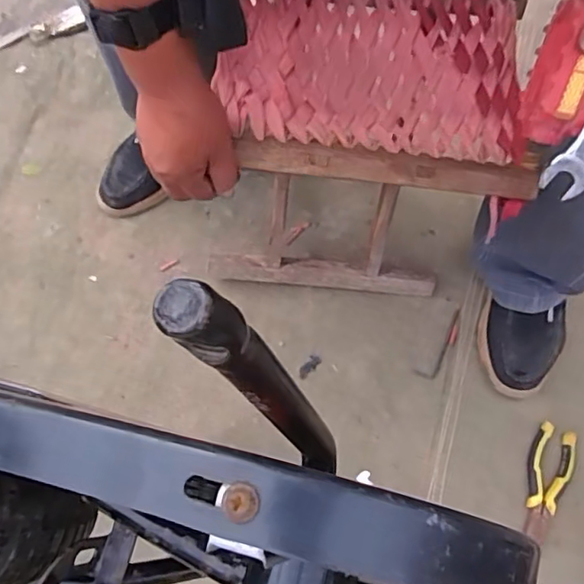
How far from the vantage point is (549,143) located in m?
0.374

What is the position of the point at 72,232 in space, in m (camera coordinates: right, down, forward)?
(-0.335, -0.090, 0.846)

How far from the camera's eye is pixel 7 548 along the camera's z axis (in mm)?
213

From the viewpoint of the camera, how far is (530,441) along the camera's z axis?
746mm

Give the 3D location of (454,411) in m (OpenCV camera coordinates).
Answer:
(0.214, 0.161, 0.757)

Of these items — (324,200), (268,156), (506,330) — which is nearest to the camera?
(268,156)

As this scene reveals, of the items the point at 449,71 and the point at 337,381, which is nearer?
the point at 449,71

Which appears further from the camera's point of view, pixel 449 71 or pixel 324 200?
pixel 324 200

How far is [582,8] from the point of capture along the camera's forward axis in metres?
0.325

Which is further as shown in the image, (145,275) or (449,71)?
(145,275)

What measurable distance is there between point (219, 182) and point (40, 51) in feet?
2.199

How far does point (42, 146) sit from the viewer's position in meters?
0.910

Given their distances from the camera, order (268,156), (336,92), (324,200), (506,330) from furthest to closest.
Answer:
(324,200)
(506,330)
(336,92)
(268,156)

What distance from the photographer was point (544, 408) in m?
0.760

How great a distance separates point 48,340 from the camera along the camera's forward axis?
78.7 centimetres

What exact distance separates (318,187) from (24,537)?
28.38 inches

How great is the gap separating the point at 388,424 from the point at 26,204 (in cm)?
63.3

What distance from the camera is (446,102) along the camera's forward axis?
0.581m

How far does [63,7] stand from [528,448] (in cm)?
102.0

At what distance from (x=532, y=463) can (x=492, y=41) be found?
497mm

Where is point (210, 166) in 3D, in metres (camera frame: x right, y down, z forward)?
(-0.073, -0.109, 0.500)

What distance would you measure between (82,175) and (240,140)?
17.63 inches

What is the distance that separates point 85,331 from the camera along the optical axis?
2.604 ft
